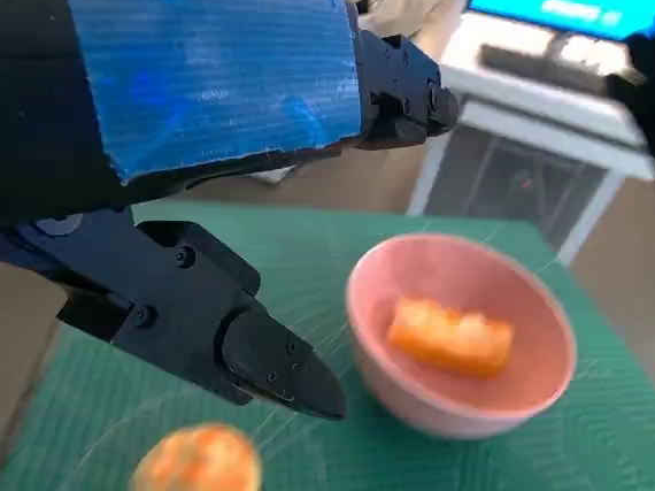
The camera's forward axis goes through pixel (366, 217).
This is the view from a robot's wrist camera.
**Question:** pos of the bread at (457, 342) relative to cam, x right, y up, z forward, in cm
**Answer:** [8.1, -11.0, 39.9]

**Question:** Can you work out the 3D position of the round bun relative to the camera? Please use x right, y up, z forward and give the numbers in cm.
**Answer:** [-9.8, -14.8, 27.7]

